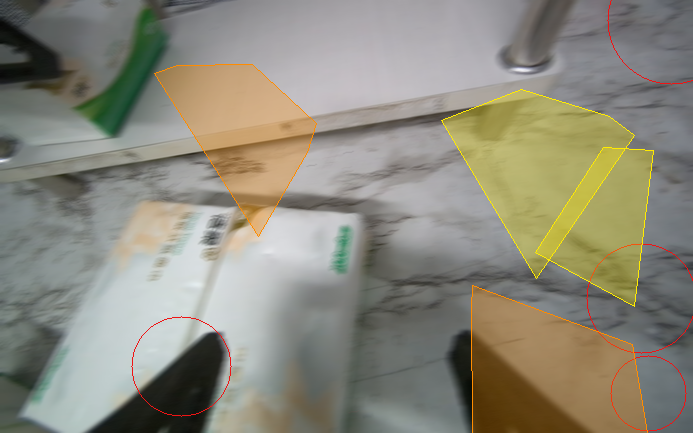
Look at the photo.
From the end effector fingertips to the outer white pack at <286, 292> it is 5.1 cm.
